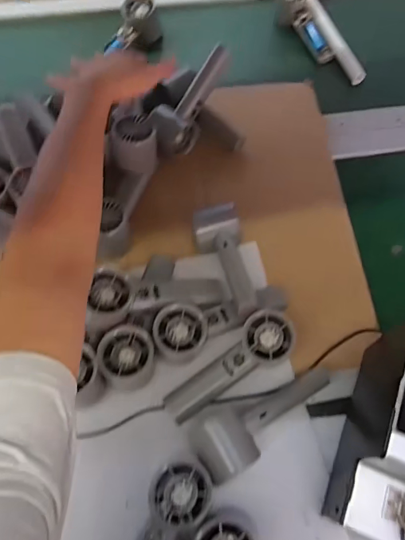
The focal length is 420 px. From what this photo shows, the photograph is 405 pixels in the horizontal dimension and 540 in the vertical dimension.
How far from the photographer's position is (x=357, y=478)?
368 mm

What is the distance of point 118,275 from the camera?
45.7 cm

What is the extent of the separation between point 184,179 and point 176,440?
13.53 inches

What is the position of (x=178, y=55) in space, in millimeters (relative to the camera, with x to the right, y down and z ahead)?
(-44, -403, 769)

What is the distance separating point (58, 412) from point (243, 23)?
2.409 ft

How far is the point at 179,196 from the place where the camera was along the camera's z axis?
0.592 metres

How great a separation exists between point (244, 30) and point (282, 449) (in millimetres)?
700

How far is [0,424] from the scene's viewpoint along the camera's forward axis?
9.56 inches

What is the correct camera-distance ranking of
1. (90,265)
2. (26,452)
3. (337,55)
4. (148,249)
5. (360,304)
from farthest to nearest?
(337,55)
(148,249)
(360,304)
(90,265)
(26,452)

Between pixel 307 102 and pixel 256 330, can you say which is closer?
pixel 256 330

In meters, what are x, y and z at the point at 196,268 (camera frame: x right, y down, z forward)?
(-0.007, -0.003, 0.534)

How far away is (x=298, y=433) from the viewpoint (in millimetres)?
450

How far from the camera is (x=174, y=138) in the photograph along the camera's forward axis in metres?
0.580

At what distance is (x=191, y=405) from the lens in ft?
1.471

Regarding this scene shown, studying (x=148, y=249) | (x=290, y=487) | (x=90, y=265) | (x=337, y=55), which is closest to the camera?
(x=90, y=265)

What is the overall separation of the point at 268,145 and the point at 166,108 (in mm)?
155

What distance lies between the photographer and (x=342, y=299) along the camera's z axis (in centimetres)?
52.6

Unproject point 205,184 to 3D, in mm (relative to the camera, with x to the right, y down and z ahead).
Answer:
(6, -125, 598)

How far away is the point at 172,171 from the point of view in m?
0.593

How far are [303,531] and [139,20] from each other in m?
0.756

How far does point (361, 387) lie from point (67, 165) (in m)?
0.387

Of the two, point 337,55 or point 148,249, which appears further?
point 337,55

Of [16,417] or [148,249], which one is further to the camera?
[148,249]
